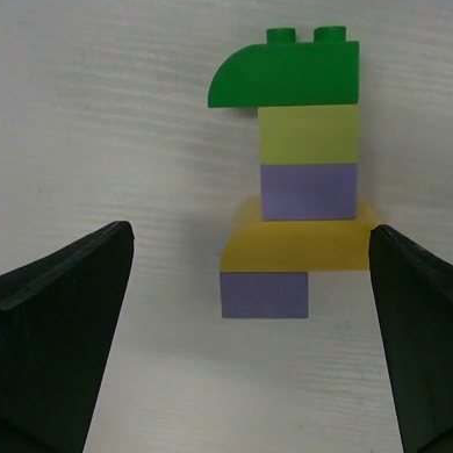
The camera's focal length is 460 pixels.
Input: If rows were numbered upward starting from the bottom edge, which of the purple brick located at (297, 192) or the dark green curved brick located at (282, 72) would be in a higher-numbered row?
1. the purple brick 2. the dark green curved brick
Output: 2.
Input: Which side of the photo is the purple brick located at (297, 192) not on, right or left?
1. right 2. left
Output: 2.
